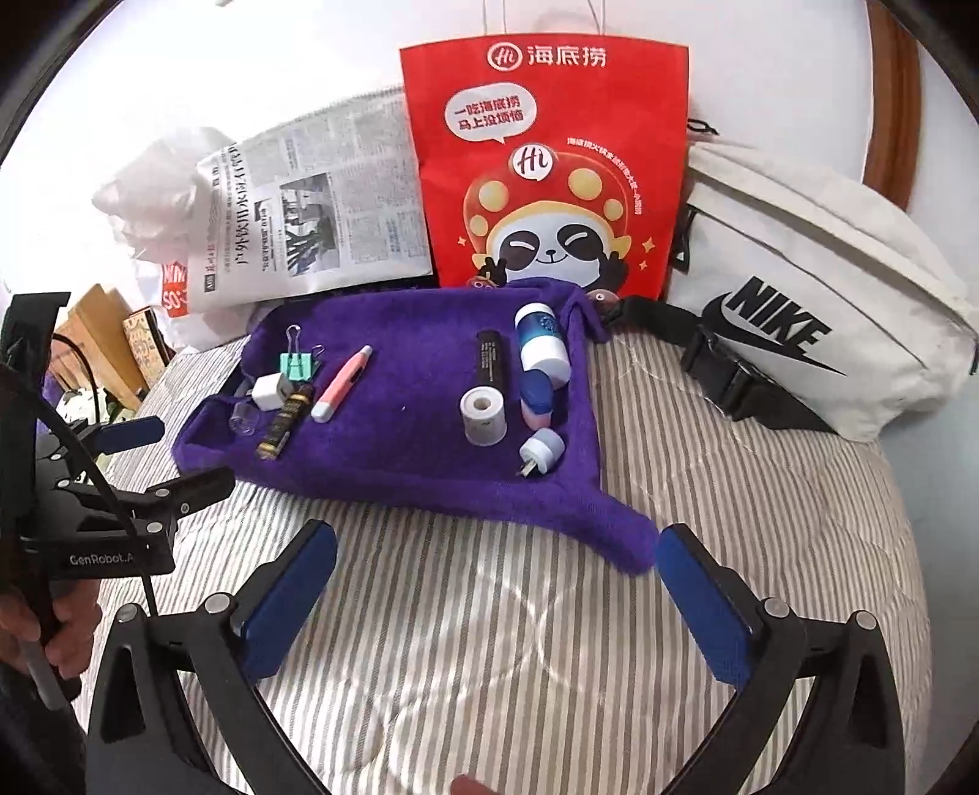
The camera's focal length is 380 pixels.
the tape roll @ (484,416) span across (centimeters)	3
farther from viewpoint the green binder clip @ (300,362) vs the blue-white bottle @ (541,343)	green binder clip
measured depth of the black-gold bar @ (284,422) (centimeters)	28
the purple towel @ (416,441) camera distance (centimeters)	27
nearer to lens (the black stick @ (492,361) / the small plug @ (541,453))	small plug
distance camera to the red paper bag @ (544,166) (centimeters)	26
